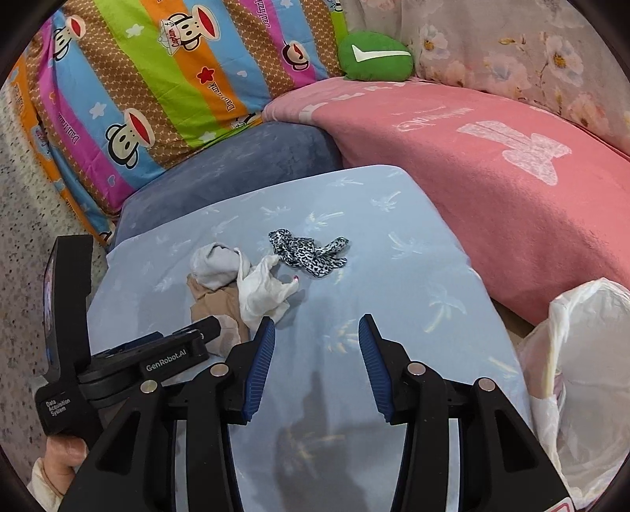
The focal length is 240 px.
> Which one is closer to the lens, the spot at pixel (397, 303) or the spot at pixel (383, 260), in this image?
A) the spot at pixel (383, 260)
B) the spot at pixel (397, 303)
B
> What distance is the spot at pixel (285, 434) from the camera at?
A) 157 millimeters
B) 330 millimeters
A
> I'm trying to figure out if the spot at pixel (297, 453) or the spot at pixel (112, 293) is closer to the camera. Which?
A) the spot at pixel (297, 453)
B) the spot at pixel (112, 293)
A
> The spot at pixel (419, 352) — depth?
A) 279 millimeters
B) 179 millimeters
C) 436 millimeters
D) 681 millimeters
B
